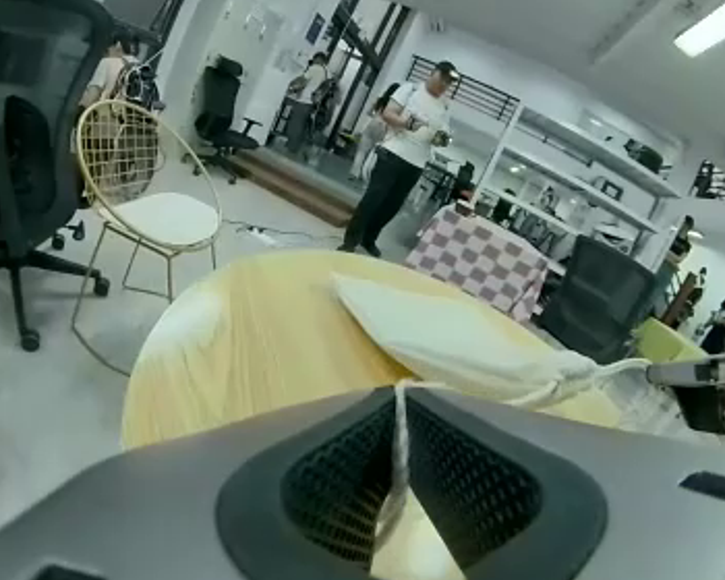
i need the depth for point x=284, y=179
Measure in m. 3.69 m.
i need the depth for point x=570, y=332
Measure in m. 1.65 m.
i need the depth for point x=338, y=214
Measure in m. 3.35 m.
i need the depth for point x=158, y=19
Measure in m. 2.46 m.
